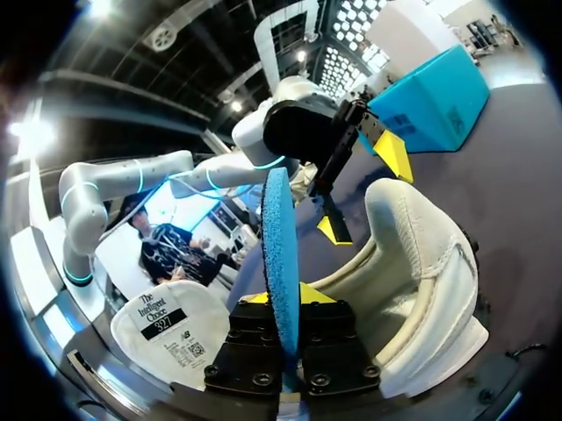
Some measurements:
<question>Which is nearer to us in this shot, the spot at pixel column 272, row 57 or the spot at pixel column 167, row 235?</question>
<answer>the spot at pixel column 167, row 235</answer>
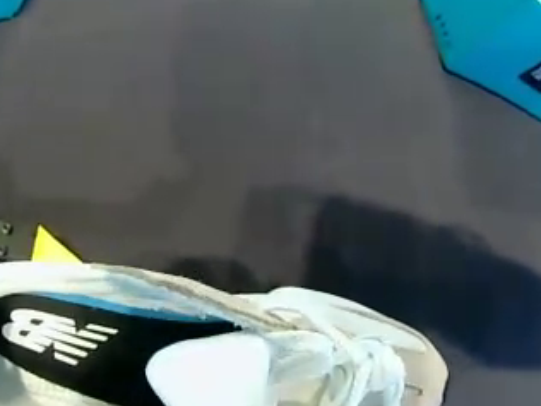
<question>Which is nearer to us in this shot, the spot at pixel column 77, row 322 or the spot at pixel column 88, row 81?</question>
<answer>the spot at pixel column 77, row 322</answer>
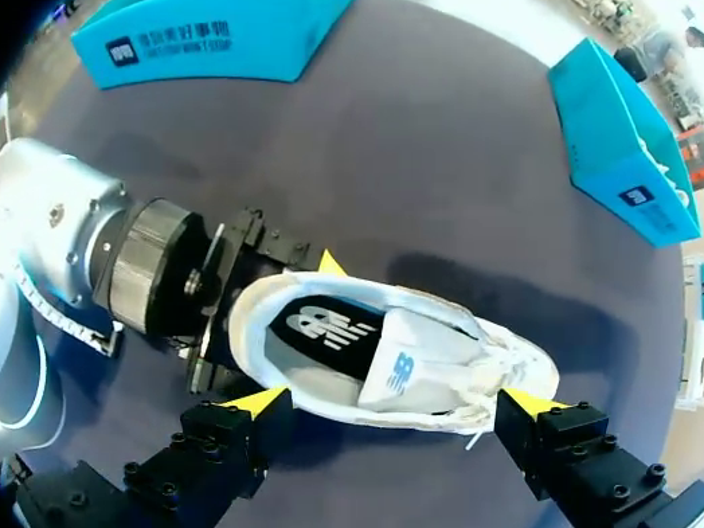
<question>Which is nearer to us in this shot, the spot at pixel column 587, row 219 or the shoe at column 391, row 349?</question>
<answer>the shoe at column 391, row 349</answer>
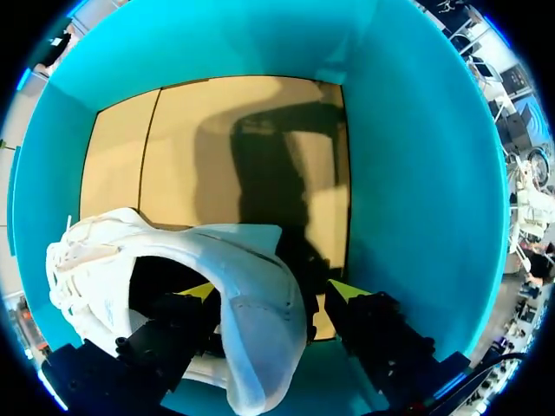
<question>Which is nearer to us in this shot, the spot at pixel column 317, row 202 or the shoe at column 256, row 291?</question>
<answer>the shoe at column 256, row 291</answer>
